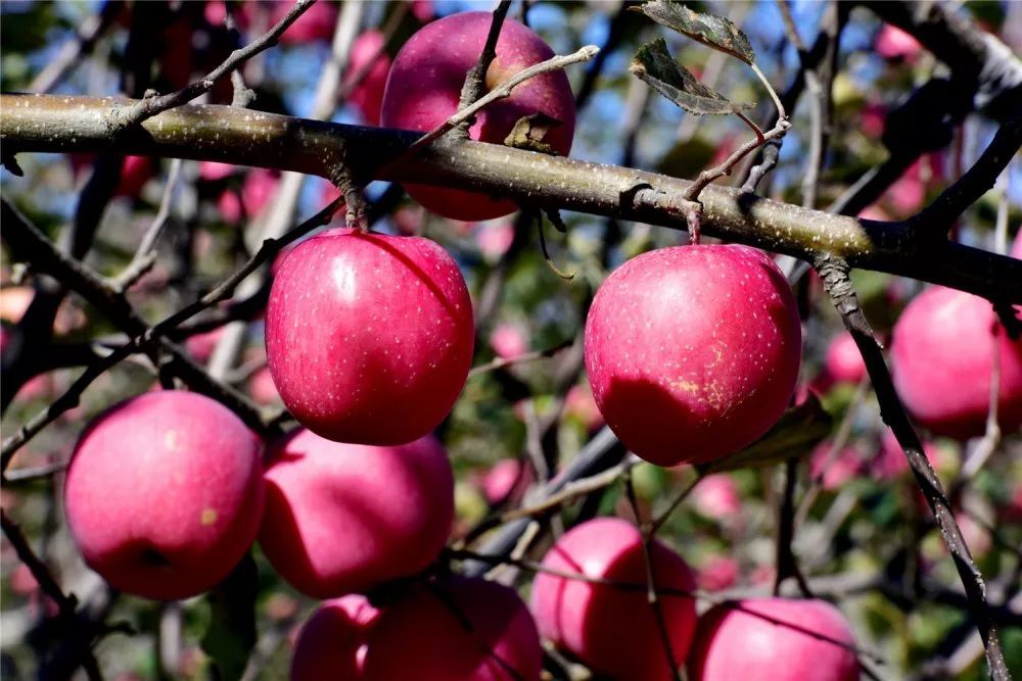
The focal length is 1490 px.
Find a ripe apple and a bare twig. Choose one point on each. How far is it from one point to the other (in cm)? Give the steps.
Ripe apple: pixel (692, 351), depth ≈ 49.1 cm
Bare twig: pixel (149, 236), depth ≈ 67.4 cm
Difference in the image plane ≈ 22.9 cm
Depth difference = 67.4 − 49.1 = 18.3 cm
Straight-line distance = √(difference in the image plane² + depth difference²) = √(22.9² + 18.3²) = 29.3 cm
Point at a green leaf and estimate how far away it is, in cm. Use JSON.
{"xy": [780, 439], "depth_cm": 66.3}
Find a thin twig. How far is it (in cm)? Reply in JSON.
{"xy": [662, 591], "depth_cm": 66.2}
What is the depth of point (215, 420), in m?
0.59
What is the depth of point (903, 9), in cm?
68.6
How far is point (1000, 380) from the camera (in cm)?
73.9
